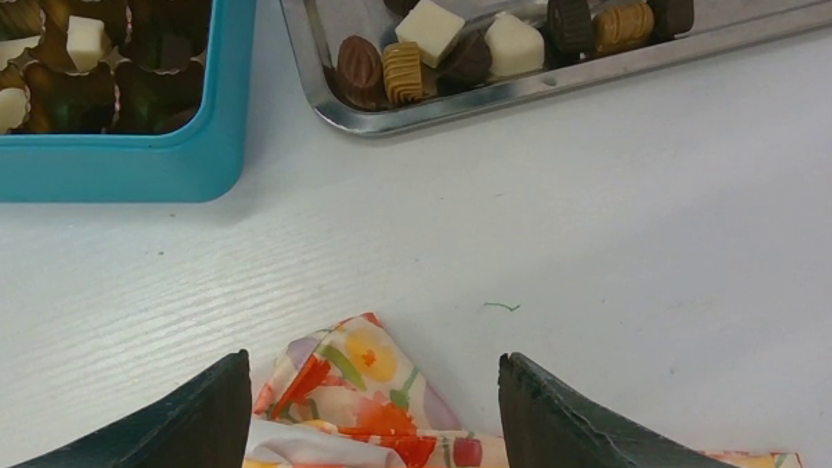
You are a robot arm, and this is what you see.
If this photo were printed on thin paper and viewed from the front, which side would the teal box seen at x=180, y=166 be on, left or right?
left
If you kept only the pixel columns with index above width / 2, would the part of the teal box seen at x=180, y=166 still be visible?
no
